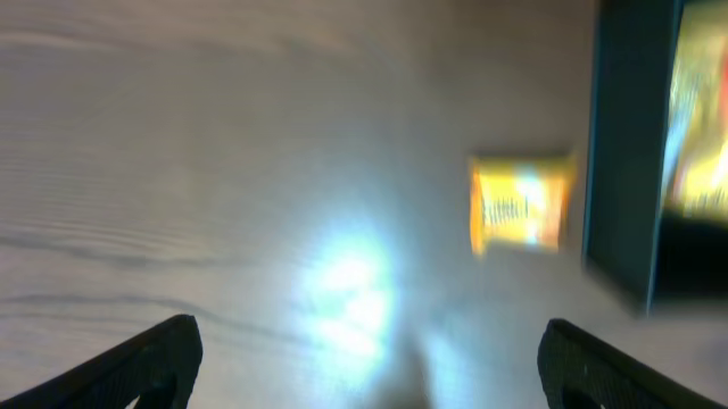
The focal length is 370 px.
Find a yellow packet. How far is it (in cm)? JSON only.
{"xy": [519, 186], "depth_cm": 26.0}
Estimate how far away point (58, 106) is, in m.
0.341
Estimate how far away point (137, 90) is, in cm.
32.4
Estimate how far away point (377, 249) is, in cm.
31.1
